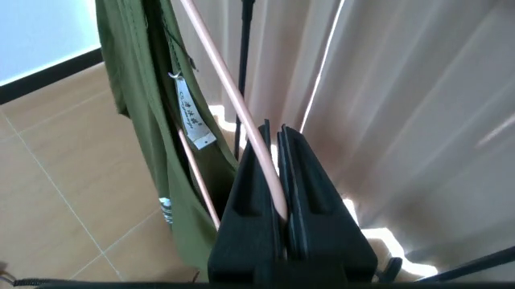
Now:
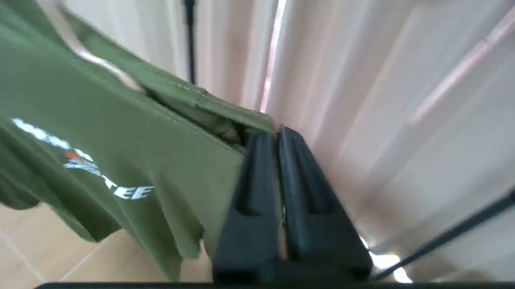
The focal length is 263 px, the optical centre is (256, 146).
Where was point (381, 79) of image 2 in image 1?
[441, 85]
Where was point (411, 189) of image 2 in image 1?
[460, 201]
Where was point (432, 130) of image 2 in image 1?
[494, 142]
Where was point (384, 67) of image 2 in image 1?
[446, 72]
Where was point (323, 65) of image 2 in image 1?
[379, 66]
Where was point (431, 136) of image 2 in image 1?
[492, 148]
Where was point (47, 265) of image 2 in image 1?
[101, 231]
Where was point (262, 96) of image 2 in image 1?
[310, 93]
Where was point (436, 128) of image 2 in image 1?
[499, 141]
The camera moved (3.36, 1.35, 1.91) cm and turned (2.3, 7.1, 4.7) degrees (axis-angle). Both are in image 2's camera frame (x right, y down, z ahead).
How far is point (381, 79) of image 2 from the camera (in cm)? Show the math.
In image 1: (441, 85)
Lens distortion: small
With the camera's turn undone = (441, 85) rotated by (-2.3, -7.1, -4.7) degrees = (390, 88)
Disparity in x = 390 - 381 = 9 px, too small to triangulate
Estimated depth ≈ 60.2 cm
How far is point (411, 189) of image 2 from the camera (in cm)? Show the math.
In image 1: (460, 201)
Lens distortion: small
With the camera's turn undone = (460, 201) rotated by (-2.3, -7.1, -4.7) degrees = (417, 193)
Disparity in x = 417 - 411 = 6 px, too small to triangulate
Estimated depth ≈ 79.8 cm
